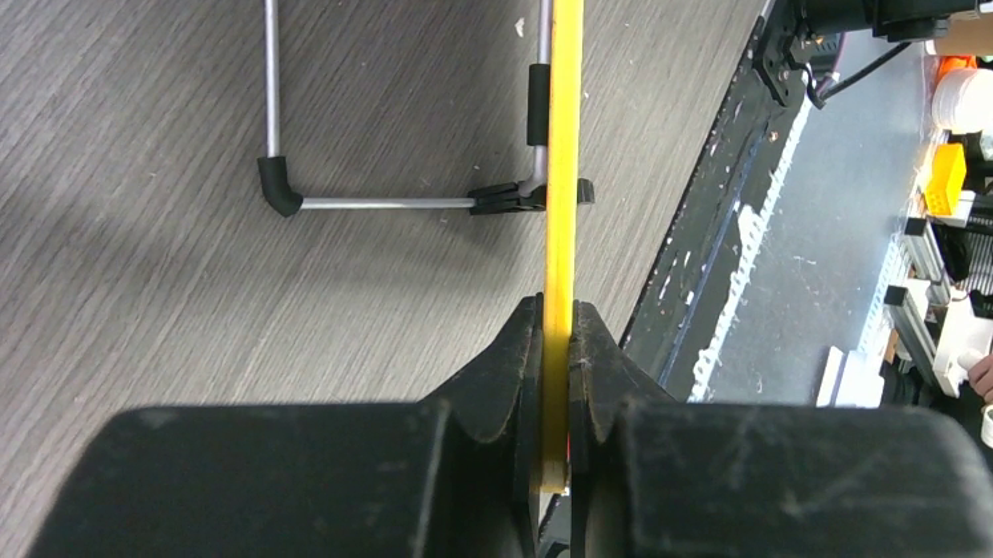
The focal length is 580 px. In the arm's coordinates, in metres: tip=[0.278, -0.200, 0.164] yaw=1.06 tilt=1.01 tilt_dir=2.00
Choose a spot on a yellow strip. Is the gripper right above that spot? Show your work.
Yellow strip: at (556, 322)
Where the gripper would land: (329, 254)
Gap right in the image ≈ -0.022 m (measured parallel to the ground, though from here the point appears right of the landing spot)
Gap up in the image ≈ 0.006 m (measured parallel to the ground, though from here the point appears below the landing spot)
Image right, in the arm's axes = (cos(yaw), sin(yaw)) = (cos(1.06), sin(1.06)) = (0.489, 0.872)
Image up, in the arm's axes = (-sin(yaw), cos(yaw)) = (-0.872, 0.489)
Move = gap right × image right + gap up × image up = -0.022 × (0.489, 0.872) + 0.006 × (-0.872, 0.489) = (-0.016, -0.016) m
Target = tip + move = (0.278, -0.200) + (-0.016, -0.016) = (0.262, -0.216) m
Distance to move = √((-0.016)² + (-0.016)²) = 0.023 m
Lined up (within 0.02 m)? 0.023 ≥ 0.02, so no
